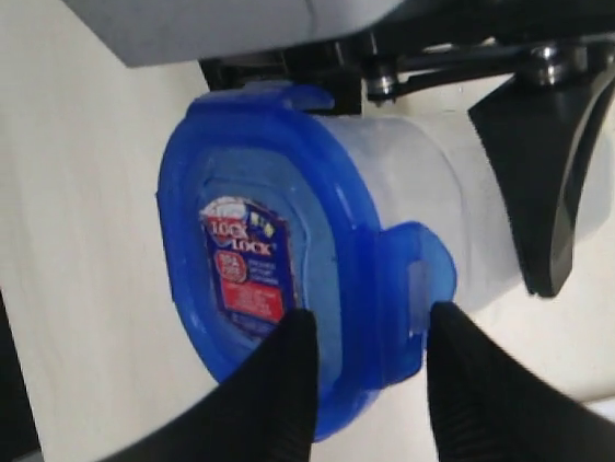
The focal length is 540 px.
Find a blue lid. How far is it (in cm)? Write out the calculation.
Location: (274, 231)
Opposite edges: (183, 120), (385, 385)
Span in the image = √((385 - 183)² + (385 - 120)²) = 333 px
Actual span ≈ 7.6 cm
Distance from the camera = focal length · actual span / span in the image = 540 · 7.6 / 333 = 12.3 cm
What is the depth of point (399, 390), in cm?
27.4
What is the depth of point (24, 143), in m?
0.270
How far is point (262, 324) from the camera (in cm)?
13.2
